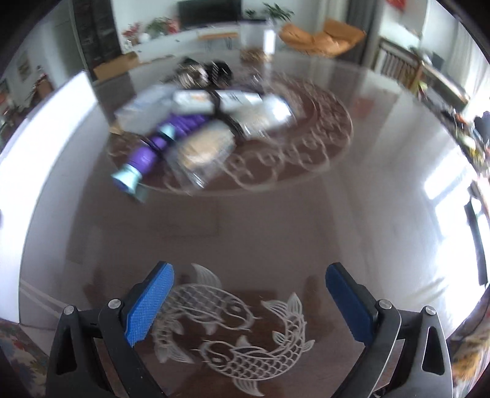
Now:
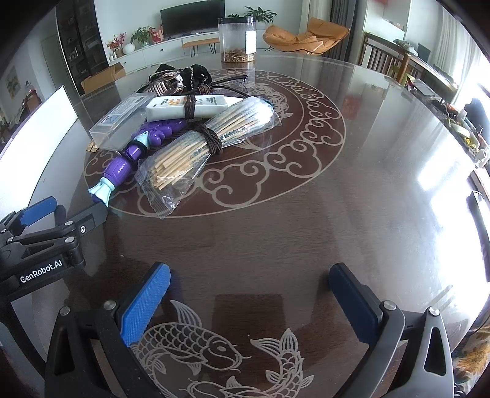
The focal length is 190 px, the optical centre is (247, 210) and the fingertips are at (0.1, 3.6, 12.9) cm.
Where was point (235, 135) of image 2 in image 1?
[256, 129]
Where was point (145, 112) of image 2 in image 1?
[170, 102]
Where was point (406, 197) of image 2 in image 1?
[409, 200]
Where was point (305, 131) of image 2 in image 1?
[316, 130]
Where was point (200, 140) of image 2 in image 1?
[226, 129]
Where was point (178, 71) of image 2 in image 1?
[202, 66]
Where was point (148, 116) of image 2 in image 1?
[173, 108]
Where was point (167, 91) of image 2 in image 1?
[193, 84]
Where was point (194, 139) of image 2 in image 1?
[220, 128]
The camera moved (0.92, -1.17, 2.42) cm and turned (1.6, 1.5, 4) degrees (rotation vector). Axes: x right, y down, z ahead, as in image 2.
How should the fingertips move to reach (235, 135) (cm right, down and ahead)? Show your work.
Same point in image 1: (256, 129)
Lens distortion: too large to triangulate
Depth ~ 14.9 cm
Right of the camera ~ -1.0 cm
Down from the camera ~ -6.3 cm
From the fingertips = (right, down, depth) - fingertips = (-1.0, -6.3, 14.9) - (0.1, 3.6, 12.9) = (-1.1, -9.9, 2.0) cm
Between the fingers? no
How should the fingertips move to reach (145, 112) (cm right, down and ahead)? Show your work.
Same point in image 1: (170, 102)
Lens distortion: too large to triangulate
Depth ~ 18.5 cm
Right of the camera ~ -12.6 cm
Down from the camera ~ -12.1 cm
From the fingertips = (right, down, depth) - fingertips = (-12.6, -12.1, 18.5) - (0.1, 3.6, 12.9) = (-12.7, -15.7, 5.6) cm
Between the fingers? no
